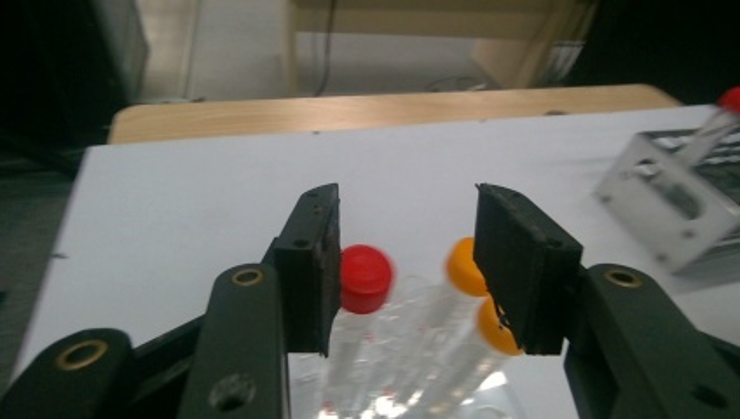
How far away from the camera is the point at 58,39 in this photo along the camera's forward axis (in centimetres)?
103.0

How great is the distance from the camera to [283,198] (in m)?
0.317

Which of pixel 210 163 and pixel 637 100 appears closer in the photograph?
pixel 210 163

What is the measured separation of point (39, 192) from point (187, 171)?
118.8cm

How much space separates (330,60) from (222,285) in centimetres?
214.4

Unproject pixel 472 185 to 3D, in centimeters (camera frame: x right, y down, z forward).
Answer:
(9.8, -2.3, 36.1)

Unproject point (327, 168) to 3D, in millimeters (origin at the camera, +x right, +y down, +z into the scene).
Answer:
(-39, -38, 351)

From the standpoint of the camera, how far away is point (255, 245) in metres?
0.280

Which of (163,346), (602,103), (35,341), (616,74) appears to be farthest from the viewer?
(616,74)

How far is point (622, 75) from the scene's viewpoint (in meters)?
1.332

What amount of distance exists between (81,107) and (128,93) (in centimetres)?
18.2

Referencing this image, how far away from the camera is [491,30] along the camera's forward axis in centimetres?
158.0

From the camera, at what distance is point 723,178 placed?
290 millimetres

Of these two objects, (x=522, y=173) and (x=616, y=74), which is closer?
(x=522, y=173)

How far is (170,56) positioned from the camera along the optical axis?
185.7 centimetres

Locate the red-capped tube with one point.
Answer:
(365, 280)

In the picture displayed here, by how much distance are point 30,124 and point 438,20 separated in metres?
1.418

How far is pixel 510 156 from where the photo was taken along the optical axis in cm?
40.5
